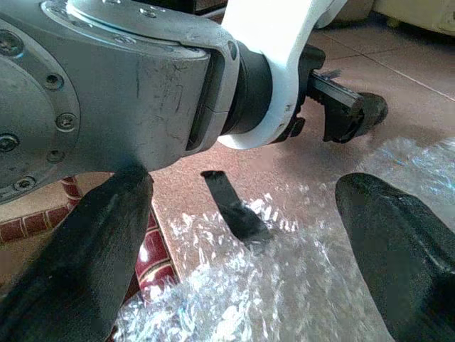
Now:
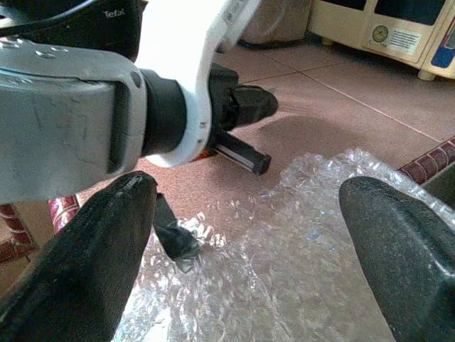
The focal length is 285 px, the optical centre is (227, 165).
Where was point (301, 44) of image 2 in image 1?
[363, 25]
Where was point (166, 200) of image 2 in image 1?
[228, 179]
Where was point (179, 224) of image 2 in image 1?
[243, 205]
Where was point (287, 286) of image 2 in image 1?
hidden
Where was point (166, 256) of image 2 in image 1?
[233, 237]
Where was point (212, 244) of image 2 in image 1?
[281, 228]
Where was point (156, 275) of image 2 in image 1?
[228, 254]
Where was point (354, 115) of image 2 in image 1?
[425, 104]
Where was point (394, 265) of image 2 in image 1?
on the gripper
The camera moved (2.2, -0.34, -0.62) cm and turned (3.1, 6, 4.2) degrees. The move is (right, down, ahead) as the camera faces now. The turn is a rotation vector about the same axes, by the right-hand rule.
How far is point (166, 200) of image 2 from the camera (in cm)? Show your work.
Match in image 1: (228, 179)
Lens distortion: small
With the camera's turn undone = (228, 179) rotated by (-3.1, -6, -4.2) degrees = (200, 196)
Parallax in x = 200 − 166 = 34 px
Pixels from centre = 200 − 227 = -27 px
Depth = (focal length × move right − pixels from centre × move ahead) / parallax = (285 × 2.2 − (-27) × (-0.62)) / 34 = (627 − 16.74) / 34 = 610.26 / 34 = 17.9 cm
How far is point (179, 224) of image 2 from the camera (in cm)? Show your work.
Match in image 1: (243, 205)
Lens distortion: small
With the camera's turn undone = (243, 205) rotated by (-3.1, -6, -4.2) degrees = (217, 221)
Parallax in x = 217 − 179 = 38 px
Pixels from centre = 217 − 227 = -10 px
Depth = (focal length × move right − pixels from centre × move ahead) / parallax = (285 × 2.2 − (-10) × (-0.62)) / 38 = (627 − 6.2) / 38 = 620.8 / 38 = 16.3 cm
